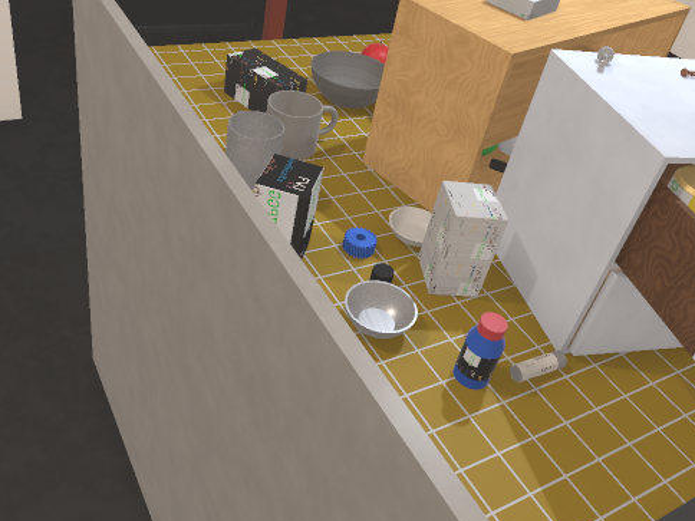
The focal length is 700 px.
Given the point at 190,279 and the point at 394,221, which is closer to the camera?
the point at 190,279

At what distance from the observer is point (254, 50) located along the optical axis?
1.196 m

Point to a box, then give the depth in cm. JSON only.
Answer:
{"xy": [259, 78], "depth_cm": 113.3}

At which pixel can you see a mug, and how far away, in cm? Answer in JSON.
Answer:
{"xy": [300, 127], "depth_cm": 105.1}

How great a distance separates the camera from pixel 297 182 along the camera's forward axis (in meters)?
0.823

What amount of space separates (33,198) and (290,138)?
1.455 metres

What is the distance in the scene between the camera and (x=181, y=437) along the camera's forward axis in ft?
3.663

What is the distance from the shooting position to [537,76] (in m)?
1.155

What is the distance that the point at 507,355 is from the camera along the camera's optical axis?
0.845 meters

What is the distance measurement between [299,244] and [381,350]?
16.1 centimetres

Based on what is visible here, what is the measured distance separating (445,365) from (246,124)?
0.465 meters

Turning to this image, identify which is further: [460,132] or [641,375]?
[460,132]

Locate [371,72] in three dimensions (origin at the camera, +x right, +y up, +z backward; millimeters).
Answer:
(45, 354, -1299)

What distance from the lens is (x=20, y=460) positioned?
1.533m

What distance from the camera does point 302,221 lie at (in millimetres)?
824

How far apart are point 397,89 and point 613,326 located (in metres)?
0.446

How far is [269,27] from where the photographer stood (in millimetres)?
2555

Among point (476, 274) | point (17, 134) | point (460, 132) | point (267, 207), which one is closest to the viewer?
point (267, 207)

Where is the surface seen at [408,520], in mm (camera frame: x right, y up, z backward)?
(46, -197, -539)
